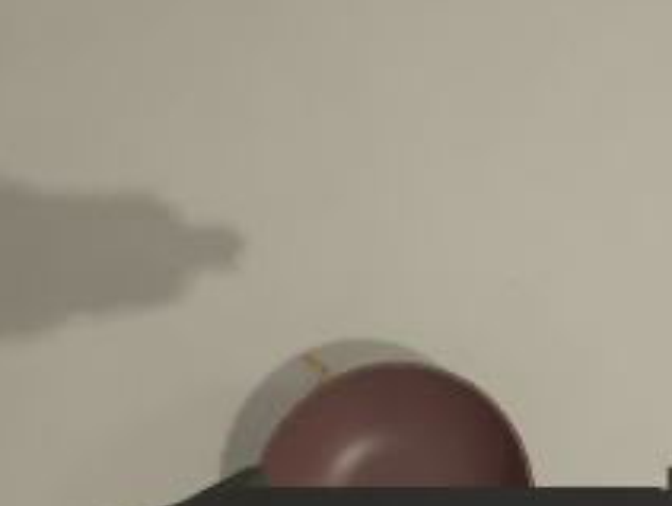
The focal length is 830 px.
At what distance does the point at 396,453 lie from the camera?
491 millimetres

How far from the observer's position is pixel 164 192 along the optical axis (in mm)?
559

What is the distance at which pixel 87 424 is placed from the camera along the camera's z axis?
51.6cm

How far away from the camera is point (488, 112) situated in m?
0.563
